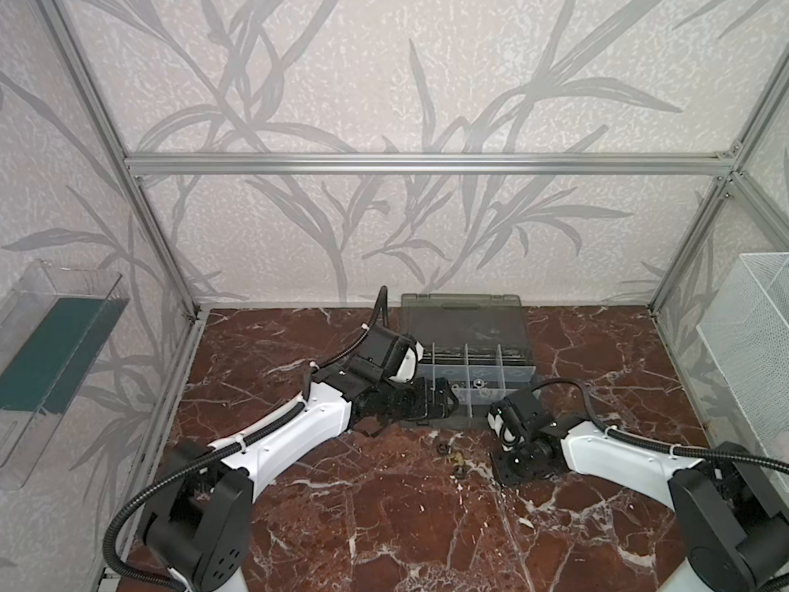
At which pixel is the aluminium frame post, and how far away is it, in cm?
(688, 247), 111.4 cm
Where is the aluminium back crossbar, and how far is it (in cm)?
(687, 164), 96.9 cm
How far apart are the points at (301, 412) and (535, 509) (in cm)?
54.4
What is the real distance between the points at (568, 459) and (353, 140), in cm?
70.4
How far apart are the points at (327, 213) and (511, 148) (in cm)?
41.1
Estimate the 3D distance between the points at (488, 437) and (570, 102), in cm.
66.0
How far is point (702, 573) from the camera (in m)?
0.497
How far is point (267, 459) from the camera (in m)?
0.505
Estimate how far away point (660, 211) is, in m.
1.083
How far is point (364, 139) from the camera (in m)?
0.956
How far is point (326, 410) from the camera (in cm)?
59.0
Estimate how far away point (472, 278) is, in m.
1.231
